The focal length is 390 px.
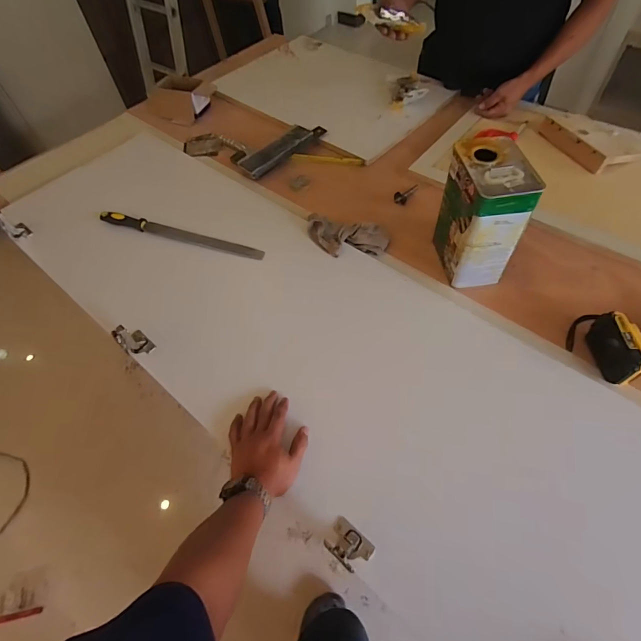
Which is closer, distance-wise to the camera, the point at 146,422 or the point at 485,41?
the point at 485,41

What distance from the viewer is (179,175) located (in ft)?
3.350

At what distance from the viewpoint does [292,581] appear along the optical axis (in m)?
1.189

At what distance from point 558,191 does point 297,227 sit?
0.645 m

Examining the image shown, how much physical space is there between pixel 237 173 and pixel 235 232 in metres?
0.224

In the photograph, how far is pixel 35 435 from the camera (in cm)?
145.2

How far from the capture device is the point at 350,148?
108.7 centimetres

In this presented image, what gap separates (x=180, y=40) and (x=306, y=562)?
2326mm

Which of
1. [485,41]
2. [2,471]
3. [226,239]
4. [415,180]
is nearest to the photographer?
[226,239]

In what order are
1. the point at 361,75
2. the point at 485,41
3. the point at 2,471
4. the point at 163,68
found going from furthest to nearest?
1. the point at 163,68
2. the point at 2,471
3. the point at 361,75
4. the point at 485,41

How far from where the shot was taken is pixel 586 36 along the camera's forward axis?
100.5 centimetres

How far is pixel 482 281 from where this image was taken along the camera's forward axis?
2.580 feet

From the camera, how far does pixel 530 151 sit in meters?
1.018

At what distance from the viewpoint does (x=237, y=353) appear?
2.636 feet

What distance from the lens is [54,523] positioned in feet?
4.495

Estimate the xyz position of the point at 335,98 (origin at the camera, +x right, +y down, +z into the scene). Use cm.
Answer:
(4.6, -67.5, 119.5)

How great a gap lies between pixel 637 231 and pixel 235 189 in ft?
3.025

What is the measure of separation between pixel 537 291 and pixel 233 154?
84.0cm

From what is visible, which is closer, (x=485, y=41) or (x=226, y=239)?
(x=226, y=239)

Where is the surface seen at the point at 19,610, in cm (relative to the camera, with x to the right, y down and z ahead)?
(-92.6, 89.4, 121.2)

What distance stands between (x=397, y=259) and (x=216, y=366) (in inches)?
17.18

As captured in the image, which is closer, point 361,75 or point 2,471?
point 361,75

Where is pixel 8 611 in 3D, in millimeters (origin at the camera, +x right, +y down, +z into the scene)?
(-947, 883, 1196)
